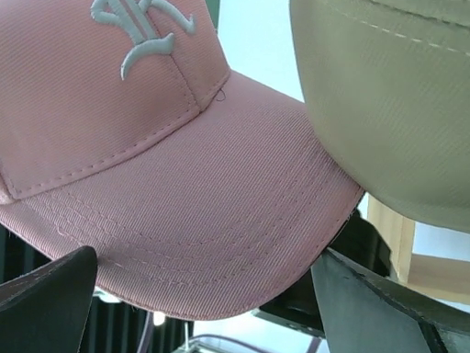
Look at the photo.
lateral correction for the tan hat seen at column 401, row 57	right
